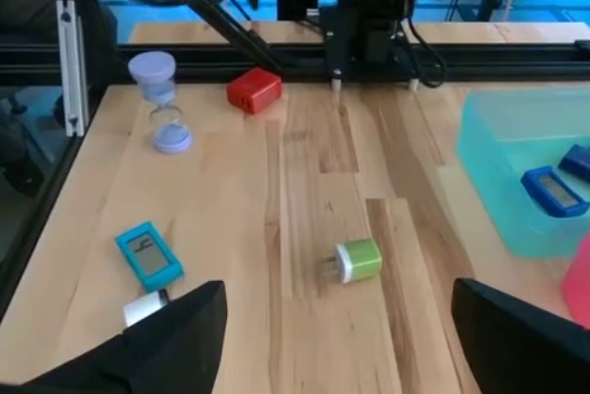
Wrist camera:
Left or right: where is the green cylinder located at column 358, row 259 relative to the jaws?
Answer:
right
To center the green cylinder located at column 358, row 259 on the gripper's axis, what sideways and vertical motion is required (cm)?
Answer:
right 3.0 cm; down 9.4 cm
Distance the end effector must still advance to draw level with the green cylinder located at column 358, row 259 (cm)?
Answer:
21.9 cm
